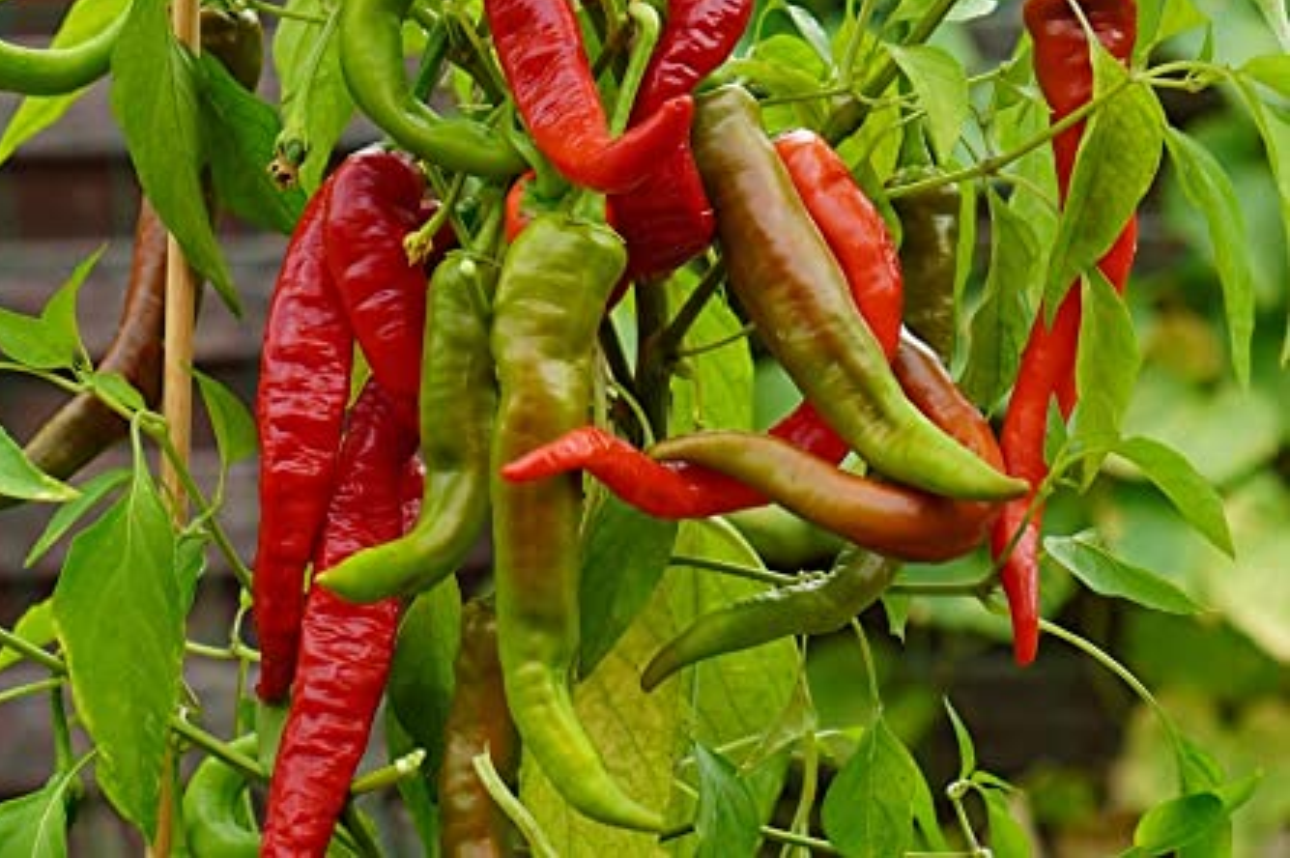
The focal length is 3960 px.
Query: How long is it, the green leaf at 134,656? Roughly is fine.
Result: The true length of the green leaf at 134,656, not its pixel size, is 72 millimetres.
Query: What gripper opening do I need for the curved red pepper at 294,439? Roughly is fine.
Result: Edge to edge, the curved red pepper at 294,439 spans 16 millimetres.
Query: Teleop here, how wide is the green leaf at 134,656 so I can set the jaws? Roughly is fine.
Result: The green leaf at 134,656 is approximately 24 millimetres in width.
Query: how long the curved red pepper at 294,439 is? Roughly is fine.
Result: Measured along its longest side, the curved red pepper at 294,439 is about 106 millimetres.
Query: In the actual world, the green leaf at 134,656 is how far from the curved red pepper at 294,439? Roughly is fine.
Result: The direct distance between the green leaf at 134,656 and the curved red pepper at 294,439 works out to 56 millimetres.
